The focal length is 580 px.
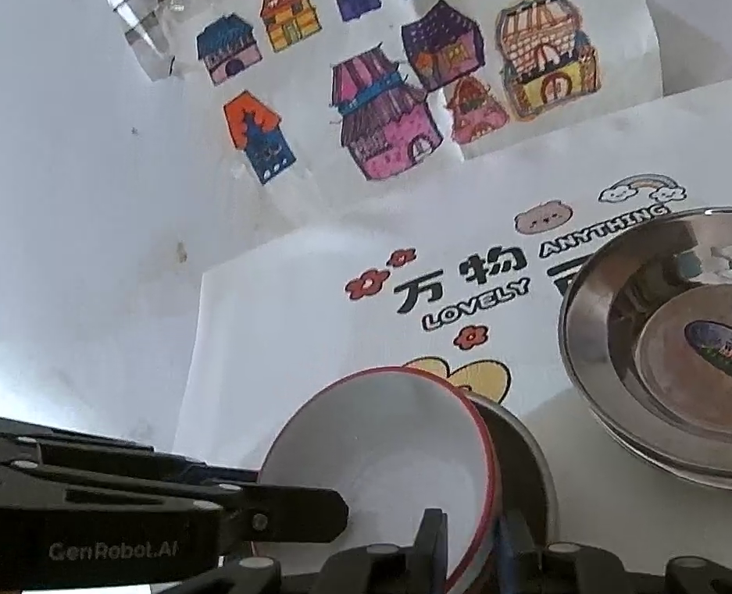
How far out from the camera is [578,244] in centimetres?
34.0

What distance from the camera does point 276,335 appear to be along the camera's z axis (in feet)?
1.329

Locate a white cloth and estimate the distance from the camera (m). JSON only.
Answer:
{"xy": [307, 326], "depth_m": 0.396}

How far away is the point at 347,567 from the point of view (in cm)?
8.6

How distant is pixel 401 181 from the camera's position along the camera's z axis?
0.501 m

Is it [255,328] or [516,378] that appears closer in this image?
[516,378]

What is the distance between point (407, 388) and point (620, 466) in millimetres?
108

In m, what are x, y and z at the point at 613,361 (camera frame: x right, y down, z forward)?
(0.105, 0.026, 0.230)

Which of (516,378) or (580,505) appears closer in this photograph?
(580,505)

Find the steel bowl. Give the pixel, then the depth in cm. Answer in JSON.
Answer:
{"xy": [530, 467], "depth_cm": 16.1}

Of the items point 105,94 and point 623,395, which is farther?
point 105,94

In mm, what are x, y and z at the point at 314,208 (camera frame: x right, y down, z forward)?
(-47, -79, 515)

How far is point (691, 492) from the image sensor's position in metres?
0.189

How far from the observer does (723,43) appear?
1.384 ft

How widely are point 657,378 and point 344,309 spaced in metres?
0.218

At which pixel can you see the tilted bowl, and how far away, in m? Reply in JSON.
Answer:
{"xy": [385, 459], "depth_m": 0.183}

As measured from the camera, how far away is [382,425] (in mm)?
183

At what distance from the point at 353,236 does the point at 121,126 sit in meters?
0.229

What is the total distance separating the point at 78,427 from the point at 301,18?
53.6 centimetres

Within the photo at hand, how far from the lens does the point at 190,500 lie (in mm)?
143
